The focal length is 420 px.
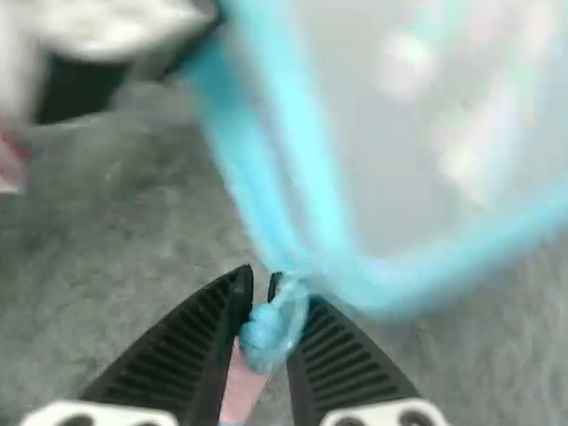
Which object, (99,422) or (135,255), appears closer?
(99,422)

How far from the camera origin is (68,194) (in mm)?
207

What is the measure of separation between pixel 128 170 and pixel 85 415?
0.512ft

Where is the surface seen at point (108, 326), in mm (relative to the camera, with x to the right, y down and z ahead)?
(-90, 58, 213)

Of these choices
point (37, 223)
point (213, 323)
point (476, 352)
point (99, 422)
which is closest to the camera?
point (99, 422)

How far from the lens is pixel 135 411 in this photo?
74 millimetres

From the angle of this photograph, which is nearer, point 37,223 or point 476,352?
point 37,223

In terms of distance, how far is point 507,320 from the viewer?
0.246m

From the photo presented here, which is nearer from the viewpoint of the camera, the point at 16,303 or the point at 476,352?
the point at 16,303

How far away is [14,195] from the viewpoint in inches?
8.04

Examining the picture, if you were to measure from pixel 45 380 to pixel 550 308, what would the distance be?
0.924ft

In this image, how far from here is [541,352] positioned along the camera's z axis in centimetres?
25.0

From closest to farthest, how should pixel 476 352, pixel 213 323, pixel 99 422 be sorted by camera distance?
pixel 99 422, pixel 213 323, pixel 476 352

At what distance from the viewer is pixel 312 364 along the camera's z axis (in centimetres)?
9.4

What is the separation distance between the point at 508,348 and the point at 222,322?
210 millimetres

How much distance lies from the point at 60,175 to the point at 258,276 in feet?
0.367

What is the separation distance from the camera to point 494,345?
24.6 centimetres

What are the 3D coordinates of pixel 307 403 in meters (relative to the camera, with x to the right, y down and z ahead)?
(0.005, 0.038, 0.084)

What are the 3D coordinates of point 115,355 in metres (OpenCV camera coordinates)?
(-0.087, 0.073, 0.215)

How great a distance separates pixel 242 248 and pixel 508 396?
0.588ft

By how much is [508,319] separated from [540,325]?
21mm

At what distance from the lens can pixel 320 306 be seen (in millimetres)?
114

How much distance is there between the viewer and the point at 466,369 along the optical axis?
244 mm
